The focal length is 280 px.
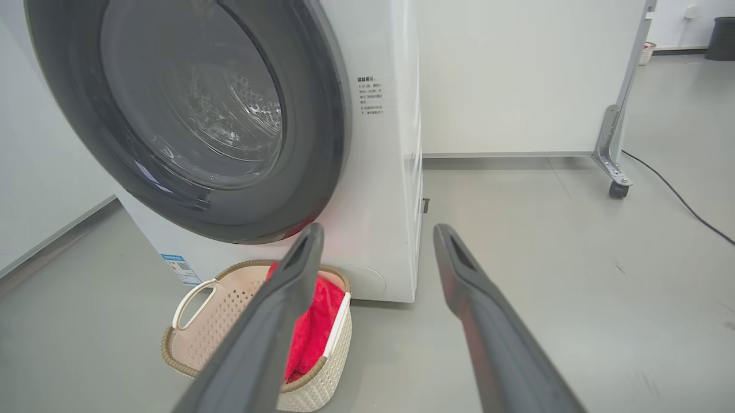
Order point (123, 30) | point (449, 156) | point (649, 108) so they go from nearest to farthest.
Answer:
point (123, 30)
point (449, 156)
point (649, 108)

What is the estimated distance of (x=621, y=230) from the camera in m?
0.701

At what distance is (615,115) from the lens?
2.641 ft

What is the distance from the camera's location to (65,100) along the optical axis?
0.393 m

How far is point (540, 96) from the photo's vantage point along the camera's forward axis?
0.819 meters

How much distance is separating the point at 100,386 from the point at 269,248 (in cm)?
44.0

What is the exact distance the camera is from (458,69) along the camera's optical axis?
82.5cm

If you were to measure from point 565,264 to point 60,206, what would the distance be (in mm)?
1432

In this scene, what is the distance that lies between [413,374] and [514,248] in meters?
0.414

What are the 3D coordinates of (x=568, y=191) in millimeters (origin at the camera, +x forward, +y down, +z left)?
(861, -112, -630)

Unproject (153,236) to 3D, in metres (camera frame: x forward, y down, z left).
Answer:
(0.587, 0.018, 0.454)

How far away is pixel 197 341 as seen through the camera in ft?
1.568

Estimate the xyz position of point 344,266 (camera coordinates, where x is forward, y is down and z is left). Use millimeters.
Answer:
(534, 73, 43)

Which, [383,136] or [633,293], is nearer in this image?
[383,136]

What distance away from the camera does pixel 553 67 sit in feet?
2.518

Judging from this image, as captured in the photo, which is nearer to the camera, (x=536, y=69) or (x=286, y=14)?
(x=286, y=14)

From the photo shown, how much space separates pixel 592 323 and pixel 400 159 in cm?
49.0

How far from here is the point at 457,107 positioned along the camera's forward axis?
2.926 ft

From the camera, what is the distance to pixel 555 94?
80.7 cm

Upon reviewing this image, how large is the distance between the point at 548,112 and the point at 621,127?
0.758ft

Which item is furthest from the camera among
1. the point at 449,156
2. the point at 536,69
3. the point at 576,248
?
the point at 449,156

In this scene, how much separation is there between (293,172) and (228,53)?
0.580 feet
